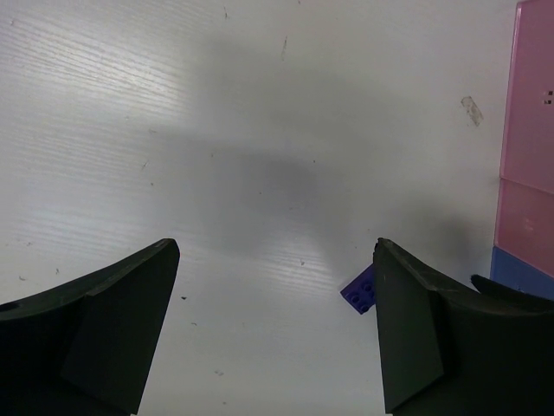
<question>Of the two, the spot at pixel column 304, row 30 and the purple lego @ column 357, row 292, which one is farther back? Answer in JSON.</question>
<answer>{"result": "purple lego @ column 357, row 292"}</answer>
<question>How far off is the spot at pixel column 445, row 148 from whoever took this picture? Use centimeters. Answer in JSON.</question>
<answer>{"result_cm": 30.1}</answer>
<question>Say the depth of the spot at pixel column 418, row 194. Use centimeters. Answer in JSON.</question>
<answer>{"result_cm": 31.1}</answer>
